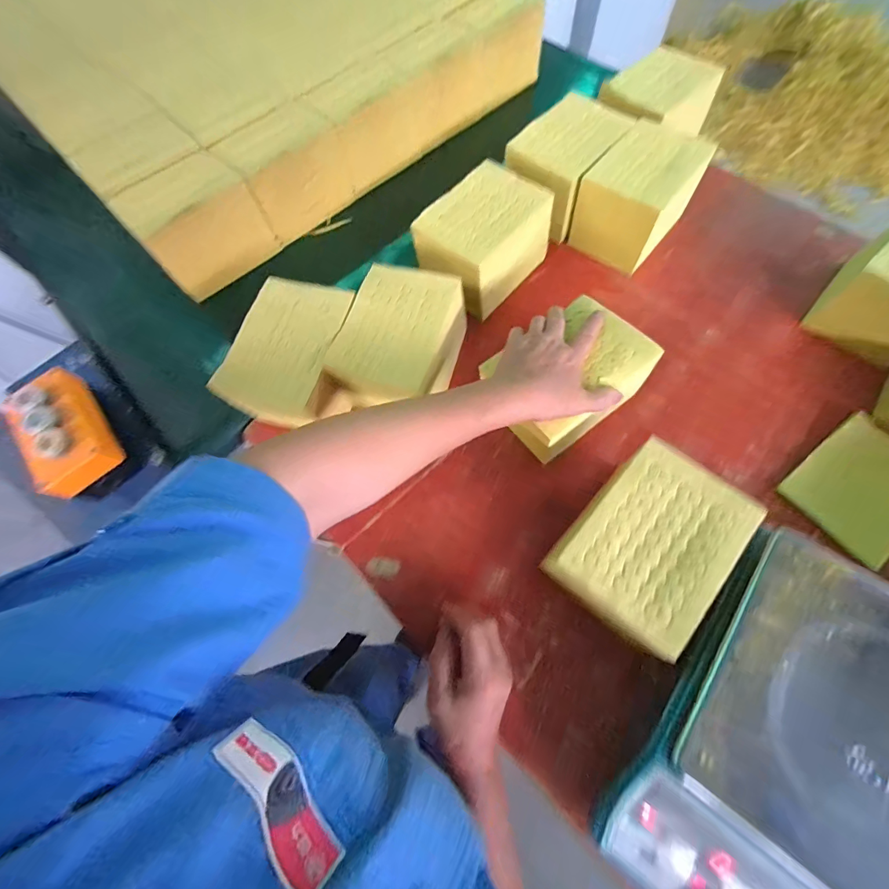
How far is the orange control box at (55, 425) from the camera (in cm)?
46.0
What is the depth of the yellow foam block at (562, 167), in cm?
61.7
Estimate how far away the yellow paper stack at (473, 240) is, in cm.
56.9
